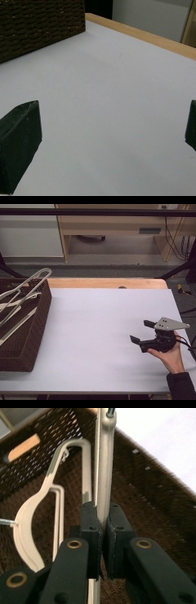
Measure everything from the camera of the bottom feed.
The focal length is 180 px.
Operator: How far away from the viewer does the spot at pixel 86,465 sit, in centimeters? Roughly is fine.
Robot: 37 cm.
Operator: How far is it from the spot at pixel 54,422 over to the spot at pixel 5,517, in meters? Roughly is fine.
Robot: 0.22 m.
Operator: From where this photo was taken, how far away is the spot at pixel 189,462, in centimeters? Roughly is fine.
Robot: 35 cm.
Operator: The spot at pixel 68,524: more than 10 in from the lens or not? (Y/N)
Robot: Y.
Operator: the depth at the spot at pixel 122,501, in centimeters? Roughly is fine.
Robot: 34 cm.
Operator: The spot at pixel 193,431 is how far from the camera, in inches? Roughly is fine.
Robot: 15 in.
